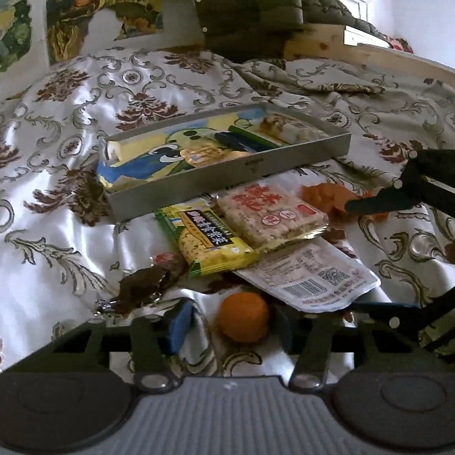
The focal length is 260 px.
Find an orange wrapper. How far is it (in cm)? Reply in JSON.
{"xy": [326, 199], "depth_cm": 27.0}
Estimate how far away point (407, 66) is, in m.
0.42
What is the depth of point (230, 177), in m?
0.29
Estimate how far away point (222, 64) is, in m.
0.69
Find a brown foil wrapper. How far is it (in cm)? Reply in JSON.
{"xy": [144, 286], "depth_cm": 17.8}
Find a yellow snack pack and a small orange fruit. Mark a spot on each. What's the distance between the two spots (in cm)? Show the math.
Yellow snack pack: at (214, 241), depth ≈ 20.7 cm
Small orange fruit: at (244, 320), depth ≈ 14.4 cm
Difference across the image ≈ 5.1 cm
Depth difference = 20.7 − 14.4 = 6.3 cm
Distance = √(difference across the image² + depth difference²) = √(5.1² + 6.3²) = 8.1 cm
